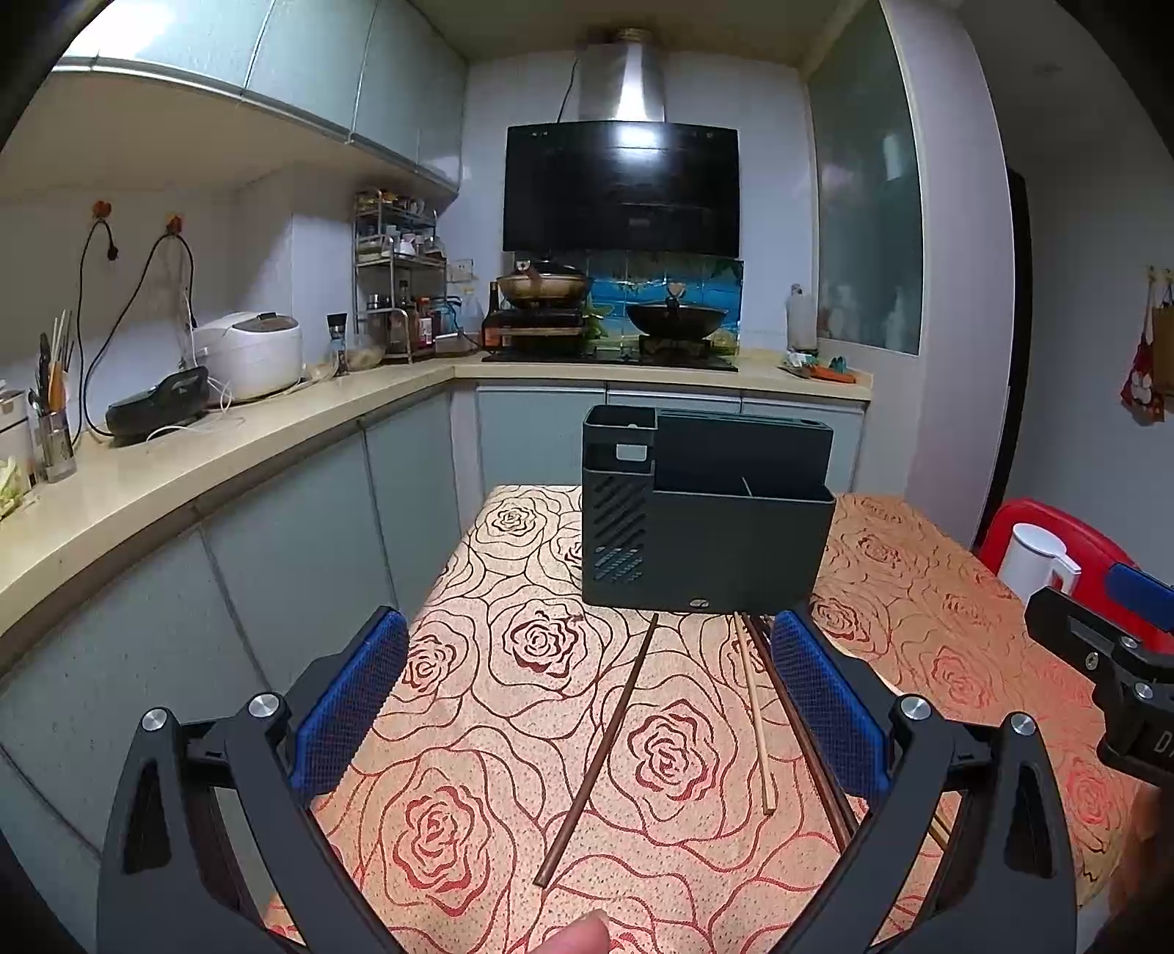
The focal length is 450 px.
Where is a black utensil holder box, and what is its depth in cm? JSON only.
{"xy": [706, 511], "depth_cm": 34.2}
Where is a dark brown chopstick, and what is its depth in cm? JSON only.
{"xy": [552, 859], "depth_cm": 17.4}
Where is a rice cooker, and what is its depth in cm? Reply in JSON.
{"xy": [250, 352], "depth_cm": 76.9}
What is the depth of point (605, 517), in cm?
35.9
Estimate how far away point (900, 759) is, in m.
0.052
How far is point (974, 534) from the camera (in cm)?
89.7
